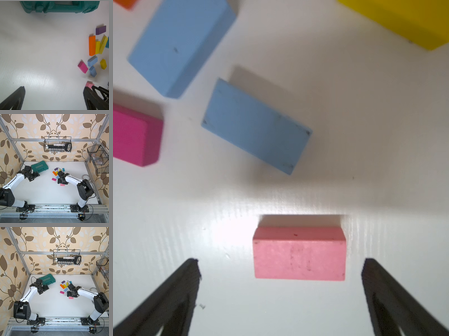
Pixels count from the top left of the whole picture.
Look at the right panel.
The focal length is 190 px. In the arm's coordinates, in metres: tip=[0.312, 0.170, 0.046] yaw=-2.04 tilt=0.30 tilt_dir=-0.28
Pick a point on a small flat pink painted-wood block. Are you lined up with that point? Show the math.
Small flat pink painted-wood block: pixel (299, 253)
Where the gripper would land: (280, 244)
Error right in the picture ≈ 0.013 m
Error up in the picture ≈ -0.005 m
Picture right, in the arm's axes = (cos(yaw), sin(yaw)) = (cos(-2.04), sin(-2.04)) = (-0.452, -0.892)
Picture up, in the arm's axes = (-sin(yaw), cos(yaw)) = (0.892, -0.452)
Move = error right × picture right + error up × picture up = 0.013 × (-0.452, -0.892) + (-0.005) × (0.892, -0.452) = (-0.010, -0.009) m
Goal = tip + move = (0.312, 0.170) + (-0.010, -0.009) = (0.302, 0.161) m
Length of the move = √((-0.010)² + (-0.009)²) = 0.013 m
Lined up (within 0.02 m)? 0.013 < 0.02, so yes
